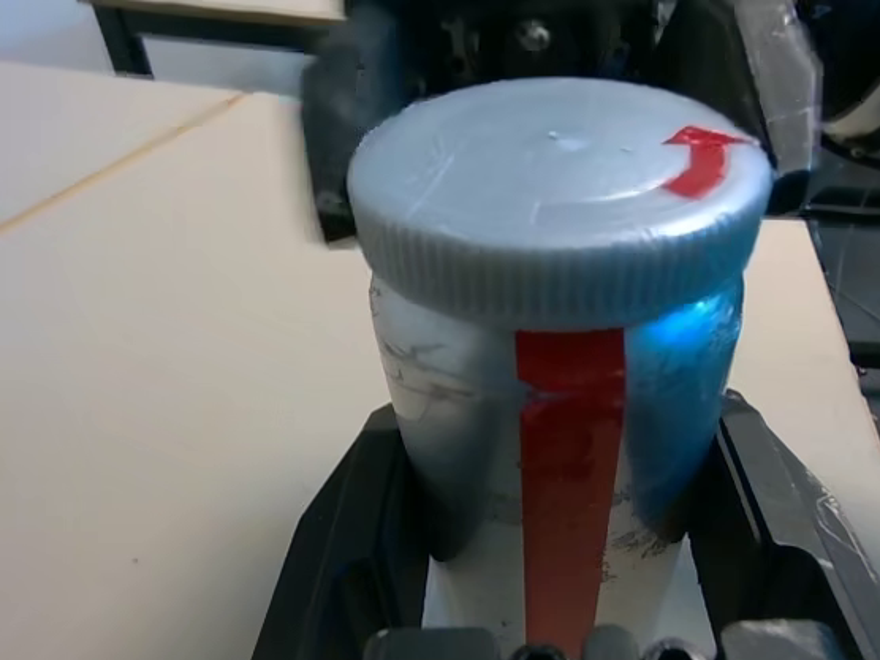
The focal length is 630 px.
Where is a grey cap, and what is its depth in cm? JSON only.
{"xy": [523, 204], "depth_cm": 6.7}
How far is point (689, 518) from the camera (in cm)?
10.1
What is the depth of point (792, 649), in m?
0.061
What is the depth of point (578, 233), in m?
0.063
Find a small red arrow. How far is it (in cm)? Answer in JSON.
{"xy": [708, 146], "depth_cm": 7.5}
